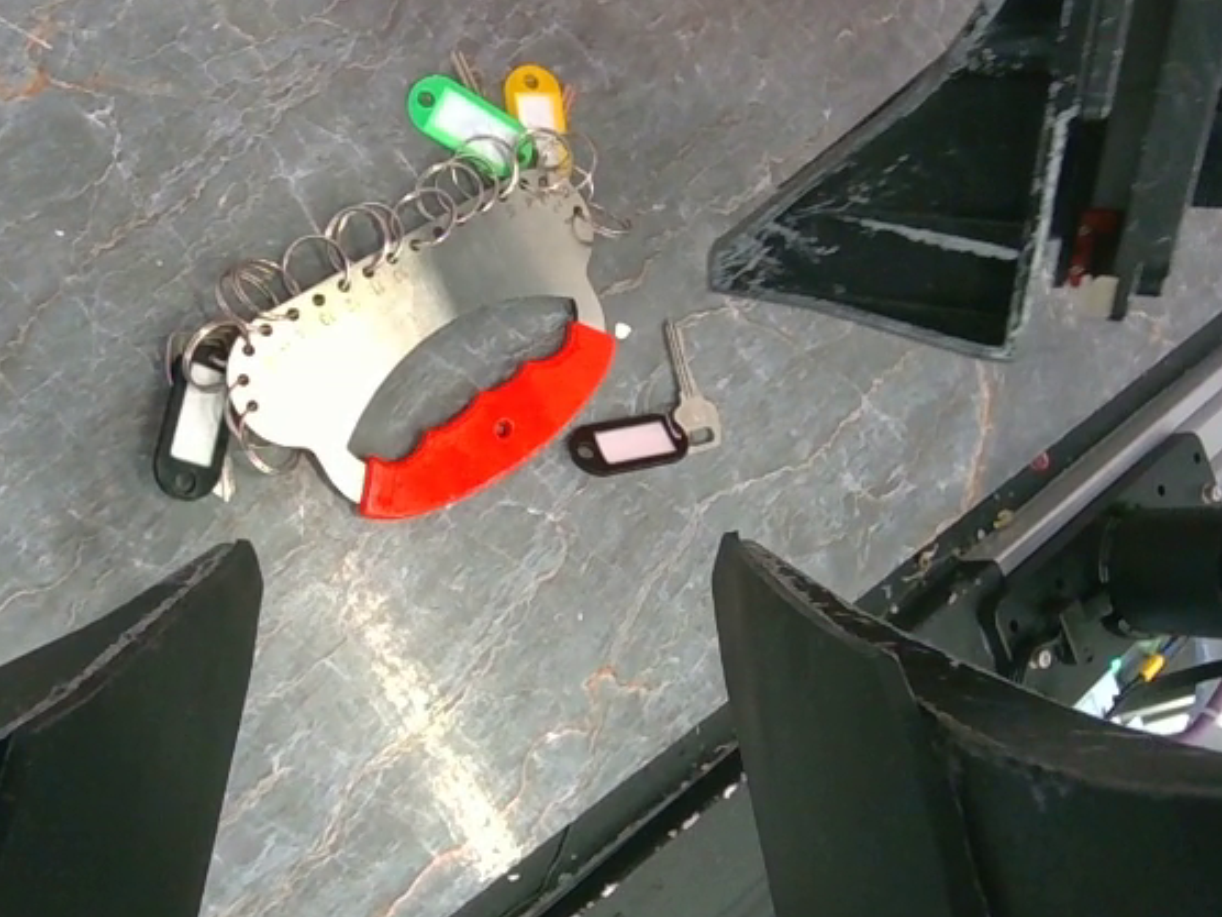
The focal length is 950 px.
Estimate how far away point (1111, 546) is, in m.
0.46
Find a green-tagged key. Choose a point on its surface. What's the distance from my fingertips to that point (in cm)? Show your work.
Where the fingertips would meet: at (487, 566), depth ≈ 14.9 cm
Green-tagged key: at (453, 115), depth ≈ 33.9 cm
Ahead = object depth − fingertip depth = 33.9 − 14.9 = 19.0 cm
Right of the fingertips ≈ -1.4 cm
Down from the fingertips ≈ -13.7 cm
Total distance = √(ahead² + right² + down²) = √(19.0² + (-1.4)² + (-13.7)²) = 23.5 cm
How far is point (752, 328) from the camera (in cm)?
39.8
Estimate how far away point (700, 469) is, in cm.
37.9
